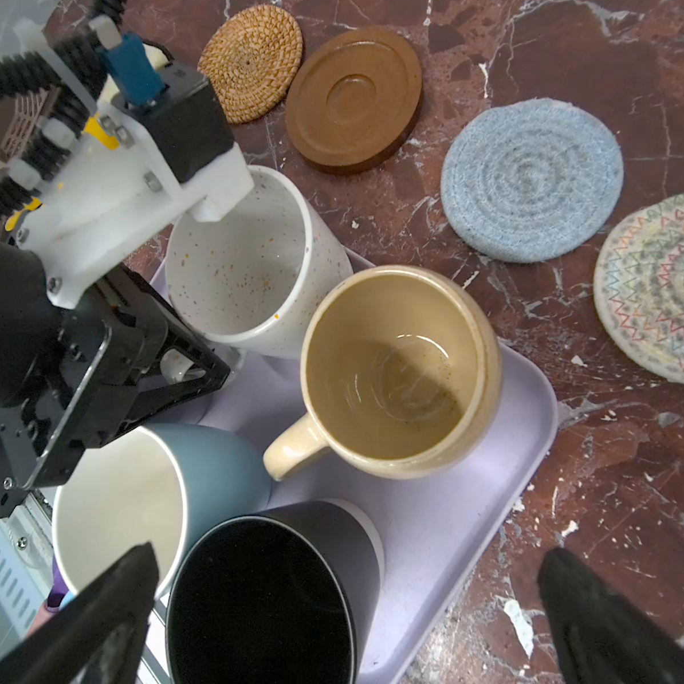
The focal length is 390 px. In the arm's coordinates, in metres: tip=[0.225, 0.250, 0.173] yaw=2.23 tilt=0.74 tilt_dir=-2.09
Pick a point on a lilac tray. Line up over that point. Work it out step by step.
Lilac tray: pixel (439, 515)
Spot straight below the gripper: (423, 479)
Error right in the picture ≈ 0.009 m
Error up in the picture ≈ -0.020 m
Picture right, in the arm's axes = (cos(yaw), sin(yaw)) = (cos(2.23), sin(2.23)) = (-0.612, 0.790)
Picture up, in the arm's axes = (-sin(yaw), cos(yaw)) = (-0.790, -0.612)
Move = error right × picture right + error up × picture up = 0.009 × (-0.612, 0.790) + (-0.020) × (-0.790, -0.612) = (0.010, 0.019) m
Goal = tip + move = (0.225, 0.250) + (0.010, 0.019) = (0.235, 0.269) m
Distance to move = √(0.010² + 0.019²) = 0.021 m
Lined up already (within 0.02 m)? 0.021 ≥ 0.02, so no
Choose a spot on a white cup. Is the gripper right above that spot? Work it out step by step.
White cup: pixel (225, 262)
Spot straight below the gripper: (423, 479)
Error right in the picture ≈ -0.113 m
Error up in the picture ≈ 0.130 m
Picture right, in the arm's axes = (cos(yaw), sin(yaw)) = (cos(2.23), sin(2.23)) = (-0.612, 0.790)
Picture up, in the arm's axes = (-sin(yaw), cos(yaw)) = (-0.790, -0.612)
Move = error right × picture right + error up × picture up = -0.113 × (-0.612, 0.790) + 0.130 × (-0.790, -0.612) = (-0.034, -0.169) m
Goal = tip + move = (0.225, 0.250) + (-0.034, -0.169) = (0.191, 0.081) m
Distance to move = √((-0.034)² + (-0.169)²) = 0.172 m
Lined up (within 0.02 m)? 0.172 ≥ 0.02, so no
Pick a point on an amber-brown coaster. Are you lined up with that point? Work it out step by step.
Amber-brown coaster: pixel (354, 95)
Spot straight below the gripper: (423, 479)
Error right in the picture ≈ -0.038 m
Error up in the picture ≈ 0.269 m
Picture right, in the arm's axes = (cos(yaw), sin(yaw)) = (cos(2.23), sin(2.23)) = (-0.612, 0.790)
Picture up, in the arm's axes = (-sin(yaw), cos(yaw)) = (-0.790, -0.612)
Move = error right × picture right + error up × picture up = -0.038 × (-0.612, 0.790) + 0.269 × (-0.790, -0.612) = (-0.189, -0.195) m
Goal = tip + move = (0.225, 0.250) + (-0.189, -0.195) = (0.036, 0.055) m
Distance to move = √((-0.189)² + (-0.195)²) = 0.272 m
Lined up (within 0.02 m)? 0.272 ≥ 0.02, so no
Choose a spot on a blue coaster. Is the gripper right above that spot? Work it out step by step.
Blue coaster: pixel (534, 164)
Spot straight below the gripper: (423, 479)
Error right in the picture ≈ 0.082 m
Error up in the picture ≈ 0.187 m
Picture right, in the arm's axes = (cos(yaw), sin(yaw)) = (cos(2.23), sin(2.23)) = (-0.612, 0.790)
Picture up, in the arm's axes = (-sin(yaw), cos(yaw)) = (-0.790, -0.612)
Move = error right × picture right + error up × picture up = 0.082 × (-0.612, 0.790) + 0.187 × (-0.790, -0.612) = (-0.198, -0.050) m
Goal = tip + move = (0.225, 0.250) + (-0.198, -0.050) = (0.027, 0.200) m
Distance to move = √((-0.198)² + (-0.050)²) = 0.204 m
Lined up (within 0.02 m)? 0.204 ≥ 0.02, so no
